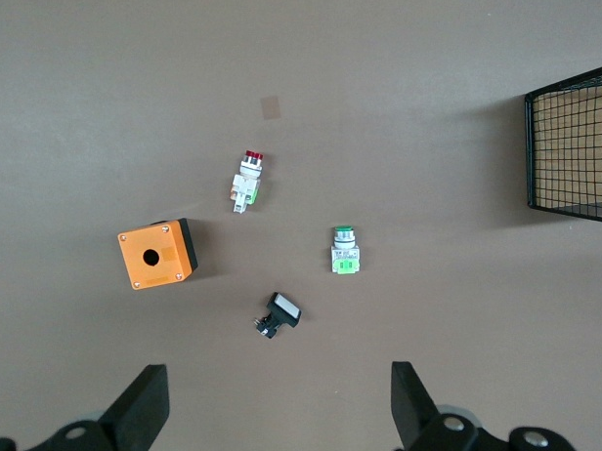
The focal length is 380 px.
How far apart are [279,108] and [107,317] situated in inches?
15.85

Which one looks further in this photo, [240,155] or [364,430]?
[364,430]

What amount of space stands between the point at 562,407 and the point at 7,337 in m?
0.868

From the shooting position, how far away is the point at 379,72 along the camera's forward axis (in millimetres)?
508

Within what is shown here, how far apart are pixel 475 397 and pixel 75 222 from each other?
66.0 centimetres

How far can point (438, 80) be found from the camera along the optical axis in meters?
0.507

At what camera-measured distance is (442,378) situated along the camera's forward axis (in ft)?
1.892

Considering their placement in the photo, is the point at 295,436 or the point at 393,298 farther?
the point at 295,436

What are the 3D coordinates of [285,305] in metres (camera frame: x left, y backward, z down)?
(0.022, -0.539, 0.113)

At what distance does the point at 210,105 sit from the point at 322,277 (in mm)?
288

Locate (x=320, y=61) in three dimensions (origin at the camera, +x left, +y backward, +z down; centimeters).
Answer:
(-2.6, -50.7, -22.1)

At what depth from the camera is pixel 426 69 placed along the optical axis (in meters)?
0.506

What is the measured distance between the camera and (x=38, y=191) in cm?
54.6

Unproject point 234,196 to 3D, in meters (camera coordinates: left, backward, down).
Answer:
(0.090, -0.511, -0.039)

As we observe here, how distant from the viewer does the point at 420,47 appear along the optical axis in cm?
50.1

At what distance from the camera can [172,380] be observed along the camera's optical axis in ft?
1.931

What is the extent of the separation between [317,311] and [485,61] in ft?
1.376

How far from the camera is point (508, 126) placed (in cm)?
51.5

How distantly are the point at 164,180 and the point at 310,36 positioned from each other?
280 mm

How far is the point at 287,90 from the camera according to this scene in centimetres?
51.4

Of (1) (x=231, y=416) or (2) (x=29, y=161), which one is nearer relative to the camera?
(2) (x=29, y=161)
